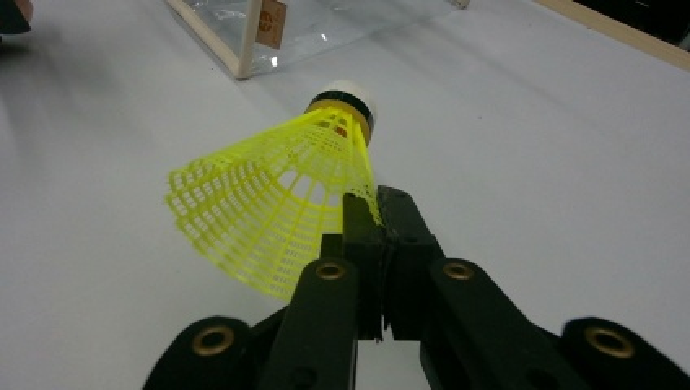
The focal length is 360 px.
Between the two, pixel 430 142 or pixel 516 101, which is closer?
pixel 430 142

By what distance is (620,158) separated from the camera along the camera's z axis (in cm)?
23.6

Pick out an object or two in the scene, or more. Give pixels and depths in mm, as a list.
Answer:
- small tan tag (270, 21): 243 mm
- cork (345, 99): 129 mm

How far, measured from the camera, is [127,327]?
154 millimetres

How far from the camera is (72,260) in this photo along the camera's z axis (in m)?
0.170

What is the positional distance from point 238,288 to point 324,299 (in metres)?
0.117

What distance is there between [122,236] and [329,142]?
0.133m

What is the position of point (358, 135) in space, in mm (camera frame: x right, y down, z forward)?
(5, -19, 116)

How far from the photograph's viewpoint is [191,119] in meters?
0.235

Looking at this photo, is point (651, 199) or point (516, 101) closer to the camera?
point (651, 199)

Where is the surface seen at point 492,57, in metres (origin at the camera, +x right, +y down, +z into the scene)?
(0.126, -0.117, 0.301)

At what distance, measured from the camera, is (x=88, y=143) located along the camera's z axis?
0.217 m

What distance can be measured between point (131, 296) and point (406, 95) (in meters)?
0.214

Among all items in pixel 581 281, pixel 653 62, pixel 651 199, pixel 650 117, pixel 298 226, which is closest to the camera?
pixel 298 226

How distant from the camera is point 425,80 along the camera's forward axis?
10.86 inches

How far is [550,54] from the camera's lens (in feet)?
1.016

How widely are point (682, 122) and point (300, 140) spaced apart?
0.308 meters

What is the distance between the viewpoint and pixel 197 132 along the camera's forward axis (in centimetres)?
22.8
